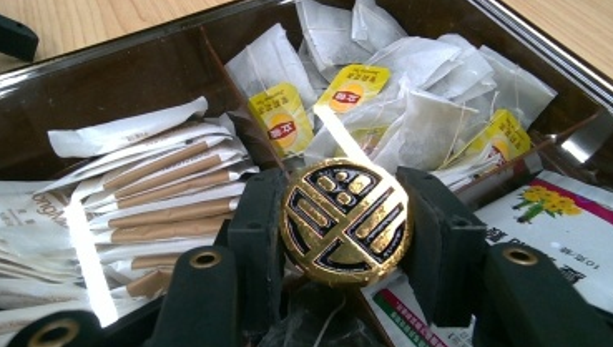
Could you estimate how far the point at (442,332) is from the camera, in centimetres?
about 11 centimetres
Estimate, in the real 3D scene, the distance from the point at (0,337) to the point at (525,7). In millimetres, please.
about 343 millimetres
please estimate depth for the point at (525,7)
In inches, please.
about 10 inches
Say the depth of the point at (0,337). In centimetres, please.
about 10 centimetres
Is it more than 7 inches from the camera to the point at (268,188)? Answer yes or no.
no
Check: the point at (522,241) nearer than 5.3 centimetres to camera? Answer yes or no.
no
